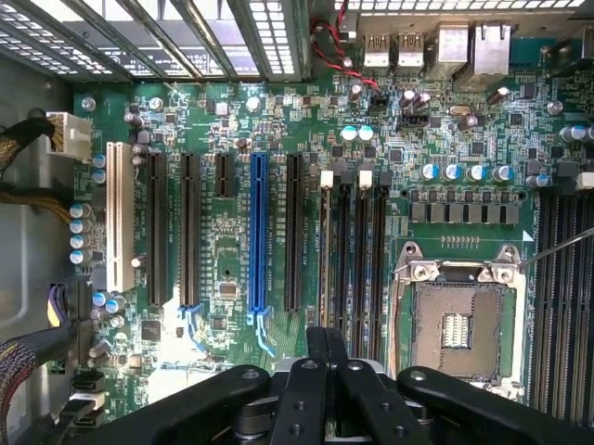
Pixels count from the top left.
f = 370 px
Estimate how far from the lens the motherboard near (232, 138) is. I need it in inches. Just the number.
8.5

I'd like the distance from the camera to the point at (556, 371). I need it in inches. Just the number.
8.2

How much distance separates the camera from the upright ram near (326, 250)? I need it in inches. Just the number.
8.3

